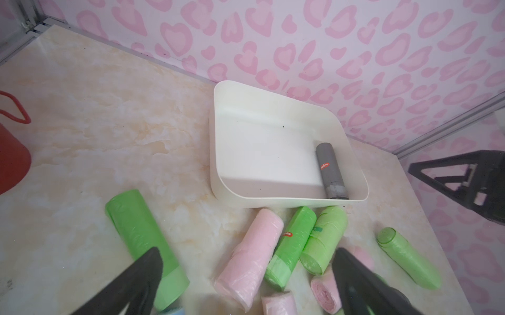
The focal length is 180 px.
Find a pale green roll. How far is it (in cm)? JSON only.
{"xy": [283, 261], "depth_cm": 28.4}
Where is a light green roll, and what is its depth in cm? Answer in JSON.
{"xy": [330, 226], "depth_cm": 34.5}
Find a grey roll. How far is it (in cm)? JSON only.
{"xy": [335, 189], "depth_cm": 41.0}
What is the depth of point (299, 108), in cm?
48.0
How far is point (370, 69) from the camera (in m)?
0.475
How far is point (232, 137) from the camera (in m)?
0.412
